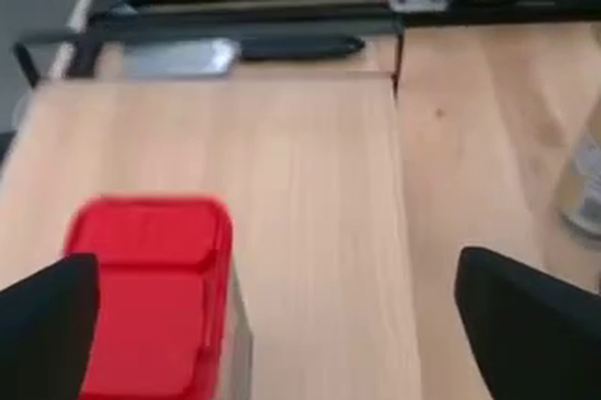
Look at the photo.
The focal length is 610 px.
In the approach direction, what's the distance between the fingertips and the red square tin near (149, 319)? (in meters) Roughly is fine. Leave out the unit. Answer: 0.03
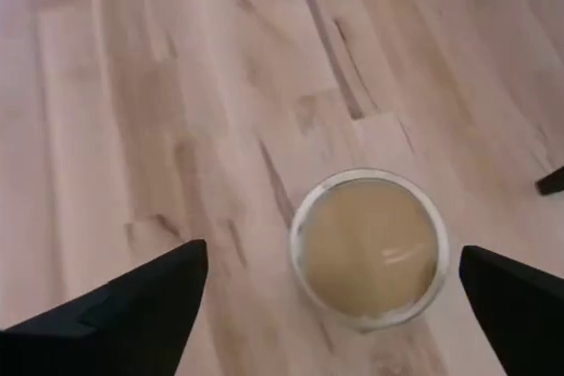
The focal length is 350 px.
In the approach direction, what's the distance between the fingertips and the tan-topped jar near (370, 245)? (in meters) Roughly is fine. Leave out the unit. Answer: 0.02
